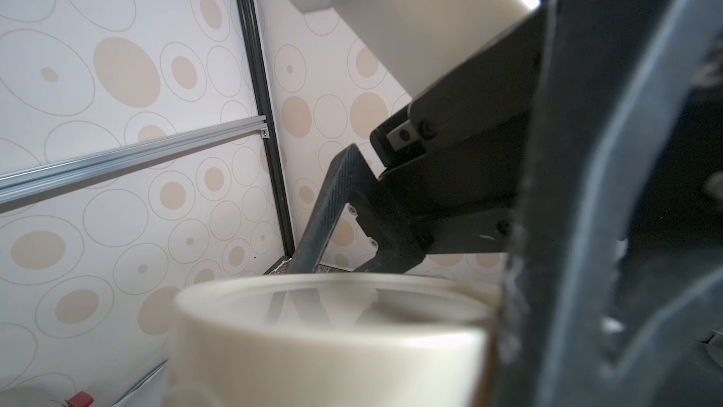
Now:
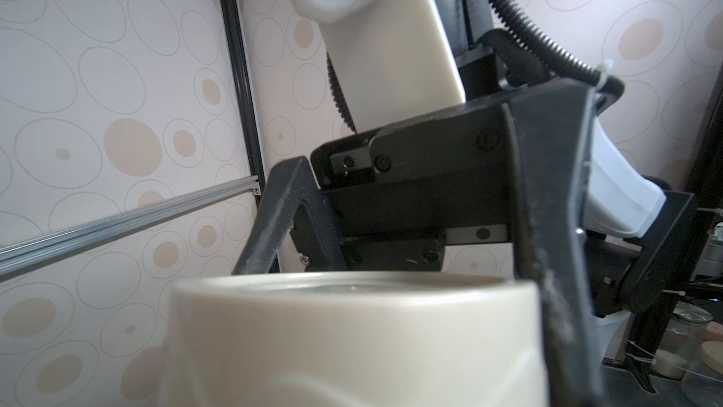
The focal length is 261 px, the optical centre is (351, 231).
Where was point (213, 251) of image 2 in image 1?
[221, 195]
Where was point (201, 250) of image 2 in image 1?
[209, 193]
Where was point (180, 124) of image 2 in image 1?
[177, 49]
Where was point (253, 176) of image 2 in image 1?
[261, 116]
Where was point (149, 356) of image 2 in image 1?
[163, 295]
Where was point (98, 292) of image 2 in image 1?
[106, 229]
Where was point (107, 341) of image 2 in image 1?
[120, 278]
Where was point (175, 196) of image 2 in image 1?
[178, 132]
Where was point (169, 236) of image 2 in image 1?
[175, 176]
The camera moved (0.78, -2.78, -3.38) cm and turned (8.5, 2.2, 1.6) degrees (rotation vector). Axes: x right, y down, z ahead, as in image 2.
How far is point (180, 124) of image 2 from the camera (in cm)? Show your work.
Same point in image 1: (177, 49)
Lens distortion: small, but non-square pixels can throw off triangulation
Depth by eye ≈ 62.0 cm
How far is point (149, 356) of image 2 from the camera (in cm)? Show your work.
Same point in image 1: (163, 295)
Lens distortion: small, but non-square pixels can throw off triangulation
Depth by eye ≈ 59.1 cm
